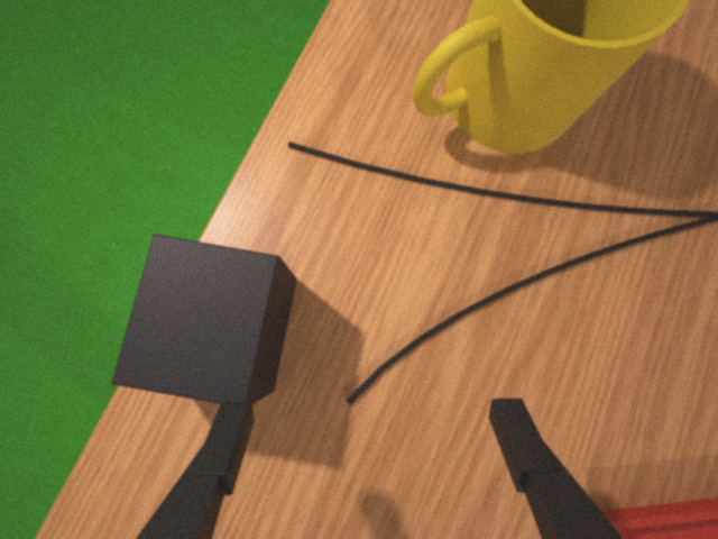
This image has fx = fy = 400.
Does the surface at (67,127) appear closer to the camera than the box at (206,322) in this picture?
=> No
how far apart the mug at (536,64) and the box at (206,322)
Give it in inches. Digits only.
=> 7.2
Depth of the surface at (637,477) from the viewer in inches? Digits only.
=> 8.5
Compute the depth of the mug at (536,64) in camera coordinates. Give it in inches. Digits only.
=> 7.0
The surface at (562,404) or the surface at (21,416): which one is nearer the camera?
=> surface at (562,404)
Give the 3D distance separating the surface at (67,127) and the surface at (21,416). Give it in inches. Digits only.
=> 29.2
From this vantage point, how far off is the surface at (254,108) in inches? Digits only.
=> 43.2
